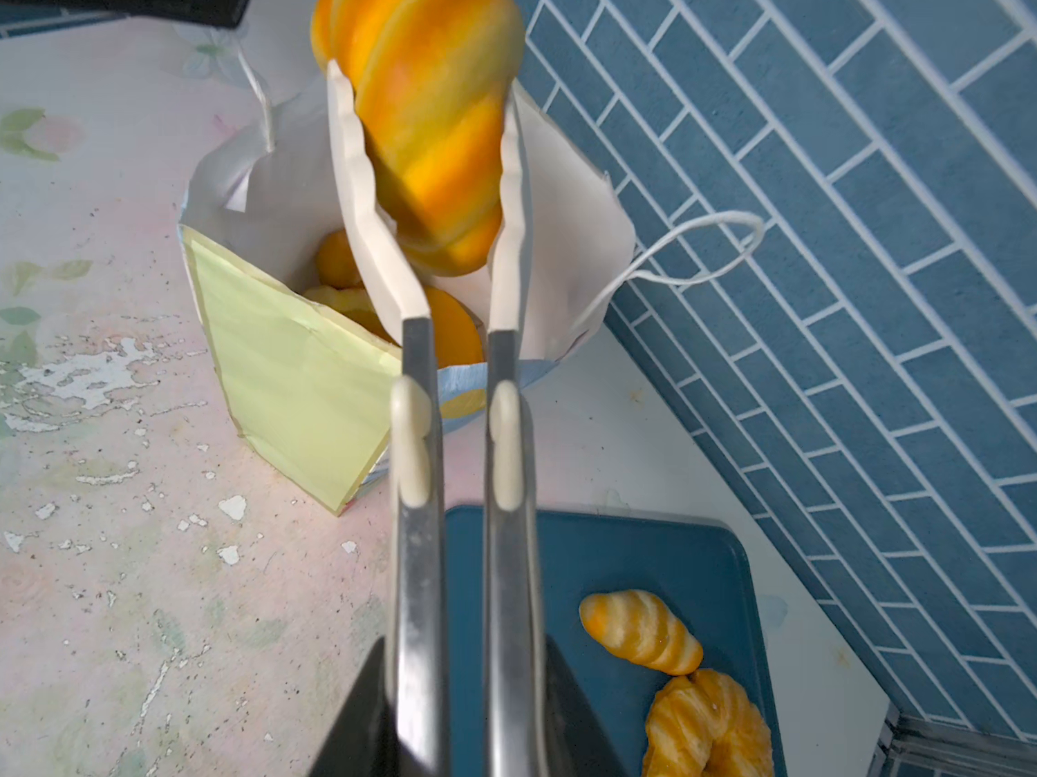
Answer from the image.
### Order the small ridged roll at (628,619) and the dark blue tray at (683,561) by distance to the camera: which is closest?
The small ridged roll

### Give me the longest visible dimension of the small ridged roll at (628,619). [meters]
0.129 m

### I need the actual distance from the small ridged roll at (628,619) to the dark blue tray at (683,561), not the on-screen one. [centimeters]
13.3 cm

